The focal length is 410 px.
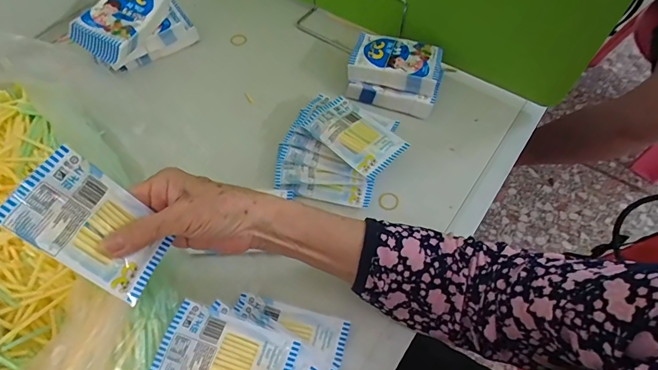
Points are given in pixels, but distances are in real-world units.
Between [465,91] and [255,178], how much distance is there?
0.290 m

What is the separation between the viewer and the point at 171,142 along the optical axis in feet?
1.541

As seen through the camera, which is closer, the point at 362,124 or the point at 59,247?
the point at 59,247

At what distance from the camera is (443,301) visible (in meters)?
0.339

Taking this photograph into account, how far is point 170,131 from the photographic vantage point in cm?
47.4

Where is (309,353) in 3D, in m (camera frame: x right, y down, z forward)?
(-0.016, 0.144, 0.348)

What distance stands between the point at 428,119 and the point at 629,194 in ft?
2.721

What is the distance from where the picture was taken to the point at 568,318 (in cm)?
27.0

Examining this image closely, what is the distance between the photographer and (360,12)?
562mm

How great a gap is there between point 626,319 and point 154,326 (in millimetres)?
338

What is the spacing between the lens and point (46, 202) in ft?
0.868

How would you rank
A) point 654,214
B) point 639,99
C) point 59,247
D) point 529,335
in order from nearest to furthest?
point 59,247 → point 529,335 → point 639,99 → point 654,214

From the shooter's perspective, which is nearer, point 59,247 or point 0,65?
point 59,247

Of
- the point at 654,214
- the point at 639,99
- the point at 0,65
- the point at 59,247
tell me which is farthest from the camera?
the point at 654,214

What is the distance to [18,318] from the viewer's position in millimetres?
334

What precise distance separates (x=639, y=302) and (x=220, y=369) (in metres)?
0.291

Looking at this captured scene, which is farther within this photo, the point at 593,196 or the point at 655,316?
the point at 593,196

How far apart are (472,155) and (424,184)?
0.247 feet

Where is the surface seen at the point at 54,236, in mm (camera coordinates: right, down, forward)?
(-178, 33, 264)

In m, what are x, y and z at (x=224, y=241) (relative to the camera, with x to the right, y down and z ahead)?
(-0.082, 0.044, 0.321)

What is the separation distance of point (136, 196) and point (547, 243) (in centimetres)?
94.1

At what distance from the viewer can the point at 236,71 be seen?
0.535m

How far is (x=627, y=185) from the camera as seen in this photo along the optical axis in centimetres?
103.7
